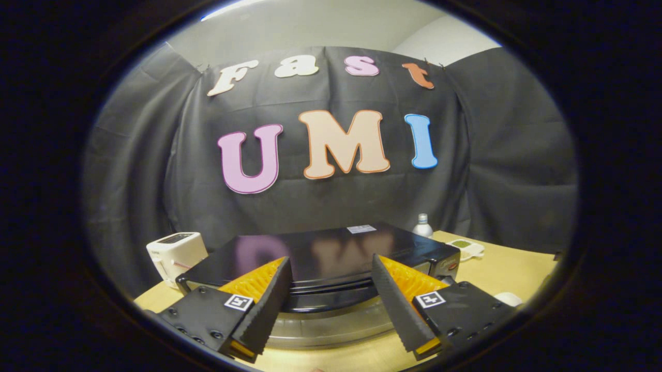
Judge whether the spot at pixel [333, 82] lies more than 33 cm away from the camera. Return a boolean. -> true
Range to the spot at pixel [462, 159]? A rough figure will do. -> 72 cm
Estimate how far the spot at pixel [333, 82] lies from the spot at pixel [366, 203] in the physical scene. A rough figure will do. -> 65 cm
